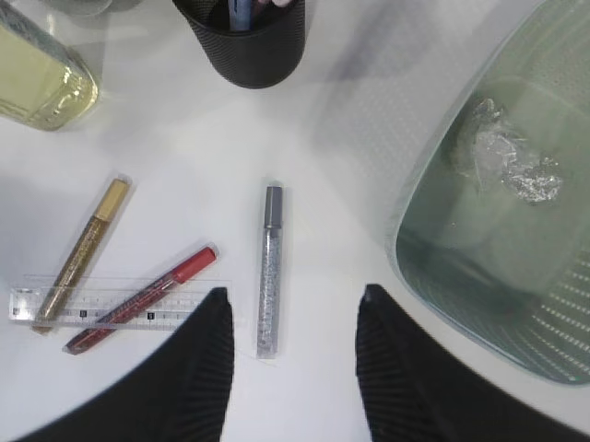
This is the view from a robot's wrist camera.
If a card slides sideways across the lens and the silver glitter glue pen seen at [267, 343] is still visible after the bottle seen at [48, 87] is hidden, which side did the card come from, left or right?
left
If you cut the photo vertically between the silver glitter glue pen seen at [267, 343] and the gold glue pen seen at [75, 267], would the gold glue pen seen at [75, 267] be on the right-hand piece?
no
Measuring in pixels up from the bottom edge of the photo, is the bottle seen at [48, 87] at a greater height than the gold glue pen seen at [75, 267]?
yes
